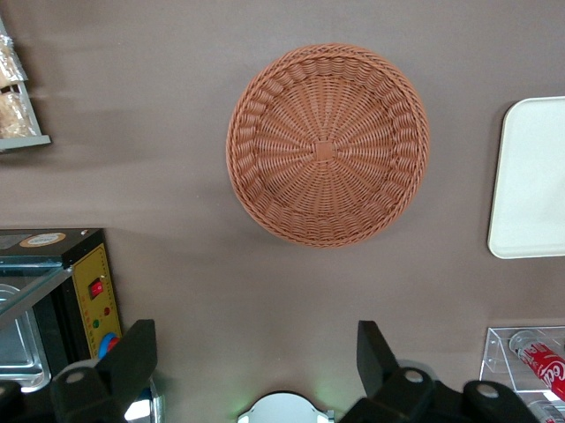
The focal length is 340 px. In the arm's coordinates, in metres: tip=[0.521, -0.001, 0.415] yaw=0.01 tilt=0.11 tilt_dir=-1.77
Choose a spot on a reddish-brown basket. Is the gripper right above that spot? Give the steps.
Reddish-brown basket: at (328, 136)
Spot straight below the gripper: (281, 180)
Error right in the picture ~ 0.075 m
Error up in the picture ~ 0.069 m
Picture right, in the arm's axes = (cos(yaw), sin(yaw)) = (cos(0.01), sin(0.01)) = (1.000, 0.010)
Picture up, in the arm's axes = (-sin(yaw), cos(yaw)) = (-0.010, 1.000)
Move = error right * picture right + error up * picture up = 0.075 * (1.000, 0.010) + 0.069 * (-0.010, 1.000) = (0.074, 0.070) m
Goal = tip + move = (0.521, -0.001) + (0.074, 0.070) = (0.595, 0.069) m
Distance to move = sqrt(0.074**2 + 0.070**2) = 0.102 m
Lined up (within 0.02 m)? 0.102 >= 0.02, so no
